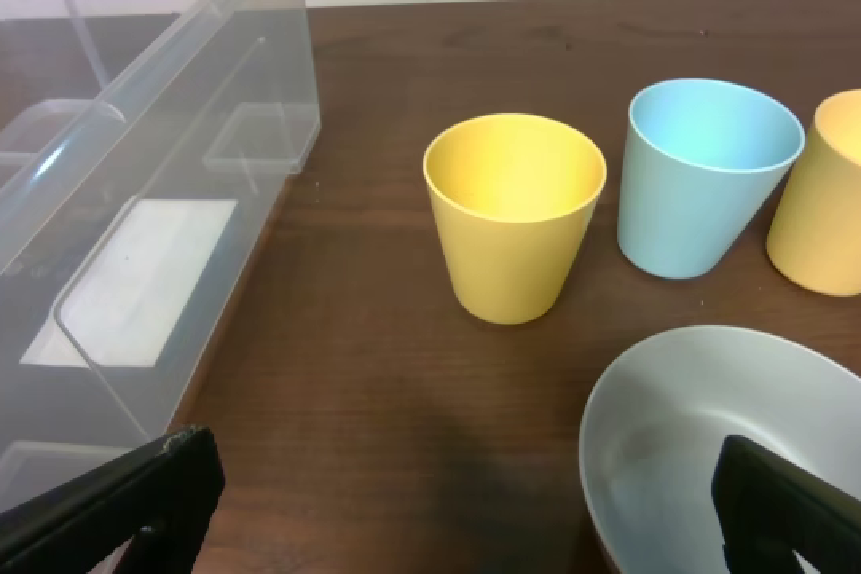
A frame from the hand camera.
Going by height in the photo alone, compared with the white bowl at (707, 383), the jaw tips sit lower.
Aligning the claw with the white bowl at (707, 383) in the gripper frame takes 10.4 centimeters to the right and 5.7 centimeters down.
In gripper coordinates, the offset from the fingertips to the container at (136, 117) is 10.7 centimeters to the left, 5.1 centimeters up and 10.4 centimeters forward.
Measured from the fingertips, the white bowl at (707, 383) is 16.1 centimeters away.
